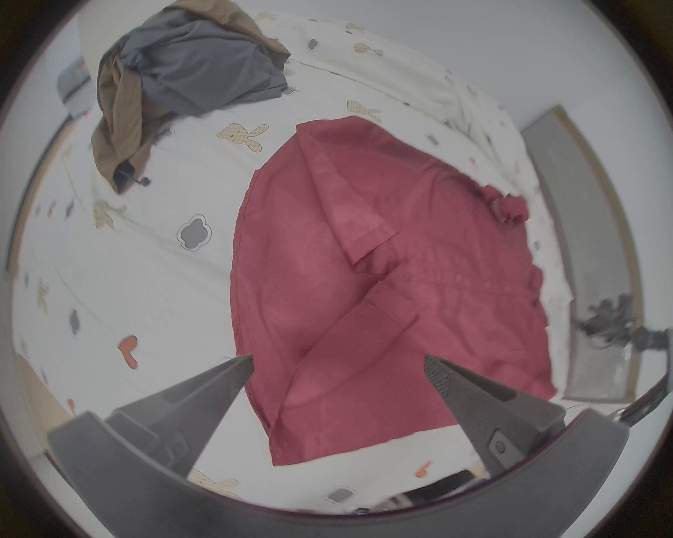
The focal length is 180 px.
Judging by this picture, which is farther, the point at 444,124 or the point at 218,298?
the point at 444,124

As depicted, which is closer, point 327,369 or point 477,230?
point 327,369

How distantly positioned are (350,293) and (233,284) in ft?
0.40

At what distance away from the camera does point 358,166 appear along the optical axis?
0.800 feet

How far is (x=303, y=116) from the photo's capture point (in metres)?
0.26

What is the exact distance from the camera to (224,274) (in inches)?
7.13

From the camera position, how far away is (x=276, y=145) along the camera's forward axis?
0.23 metres

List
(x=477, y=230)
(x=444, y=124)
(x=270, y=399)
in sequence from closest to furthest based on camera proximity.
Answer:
(x=270, y=399) → (x=477, y=230) → (x=444, y=124)

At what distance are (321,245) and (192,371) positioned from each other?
8.01 inches

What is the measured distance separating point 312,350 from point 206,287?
0.13 metres

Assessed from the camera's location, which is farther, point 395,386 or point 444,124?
point 444,124

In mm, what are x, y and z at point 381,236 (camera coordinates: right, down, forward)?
(55, -41, 218)

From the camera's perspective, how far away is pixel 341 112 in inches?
11.19

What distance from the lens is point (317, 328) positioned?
180 mm

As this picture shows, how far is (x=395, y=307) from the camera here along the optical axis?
20.7 centimetres

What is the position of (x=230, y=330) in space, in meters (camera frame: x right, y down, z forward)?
(-0.113, 0.065, 0.171)

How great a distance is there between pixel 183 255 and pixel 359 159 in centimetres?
27.1

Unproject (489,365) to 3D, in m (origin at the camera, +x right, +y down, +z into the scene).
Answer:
(0.261, 0.163, 0.229)

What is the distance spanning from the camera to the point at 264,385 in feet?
0.52

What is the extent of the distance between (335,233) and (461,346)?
0.24 metres

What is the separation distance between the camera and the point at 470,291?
24.8cm

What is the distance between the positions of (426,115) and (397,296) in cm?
51.9

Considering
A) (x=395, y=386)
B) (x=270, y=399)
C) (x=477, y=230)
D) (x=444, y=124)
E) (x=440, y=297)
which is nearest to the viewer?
(x=270, y=399)
